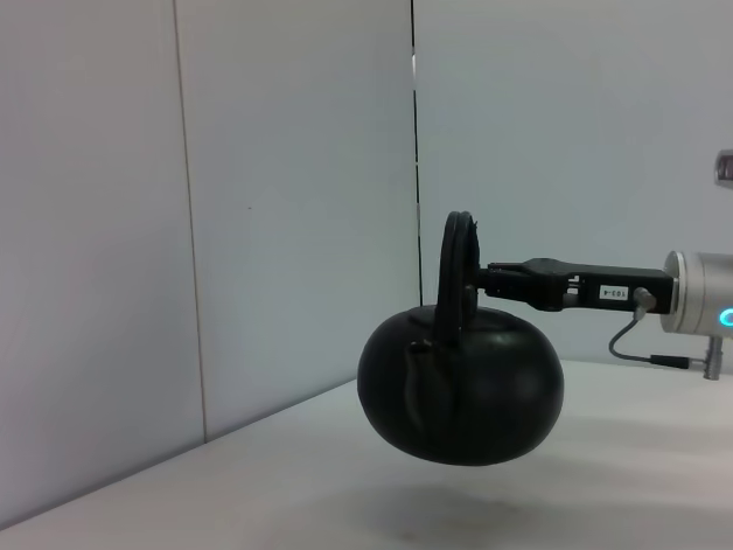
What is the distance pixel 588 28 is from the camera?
2.717 ft

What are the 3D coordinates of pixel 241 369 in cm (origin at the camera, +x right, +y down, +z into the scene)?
(-12.3, 9.3, 69.5)

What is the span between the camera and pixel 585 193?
85.4 centimetres

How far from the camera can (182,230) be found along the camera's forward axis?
0.630 m

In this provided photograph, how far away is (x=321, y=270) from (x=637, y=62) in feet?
1.386

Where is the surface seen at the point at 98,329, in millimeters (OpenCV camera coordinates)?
(-212, 44, 564)

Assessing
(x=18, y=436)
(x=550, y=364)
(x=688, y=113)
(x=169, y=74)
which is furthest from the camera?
(x=688, y=113)

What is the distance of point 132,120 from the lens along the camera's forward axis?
0.583 meters

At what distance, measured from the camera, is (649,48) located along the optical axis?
79.9 centimetres

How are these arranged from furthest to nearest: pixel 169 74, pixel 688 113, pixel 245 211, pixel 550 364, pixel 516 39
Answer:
pixel 516 39
pixel 688 113
pixel 245 211
pixel 169 74
pixel 550 364

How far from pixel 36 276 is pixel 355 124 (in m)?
0.431

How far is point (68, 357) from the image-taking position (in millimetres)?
543

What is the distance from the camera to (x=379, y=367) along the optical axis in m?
0.426

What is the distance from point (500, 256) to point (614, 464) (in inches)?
15.95

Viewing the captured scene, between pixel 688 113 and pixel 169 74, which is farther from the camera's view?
pixel 688 113

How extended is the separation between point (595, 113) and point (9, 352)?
66.1cm

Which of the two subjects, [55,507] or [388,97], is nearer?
[55,507]

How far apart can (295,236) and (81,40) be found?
29.1 centimetres

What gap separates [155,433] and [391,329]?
0.284 metres

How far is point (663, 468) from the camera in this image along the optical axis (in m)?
0.537

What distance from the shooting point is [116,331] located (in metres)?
0.577

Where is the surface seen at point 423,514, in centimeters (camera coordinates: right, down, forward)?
(3.8, 16.1, 48.1)

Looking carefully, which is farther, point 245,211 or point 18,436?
point 245,211
